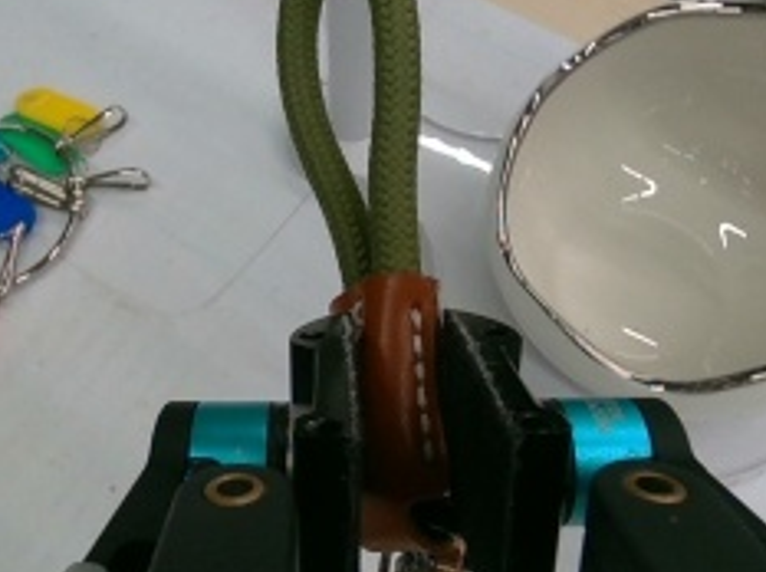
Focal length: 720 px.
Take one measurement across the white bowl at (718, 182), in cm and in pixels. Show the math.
Actual span ≈ 12.8 cm
Opposite edges: (721, 1), (721, 409)
Span in the image = 409 − 1 = 408 px
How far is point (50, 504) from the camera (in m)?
0.275
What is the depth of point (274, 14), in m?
0.374
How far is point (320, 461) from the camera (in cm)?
7.8
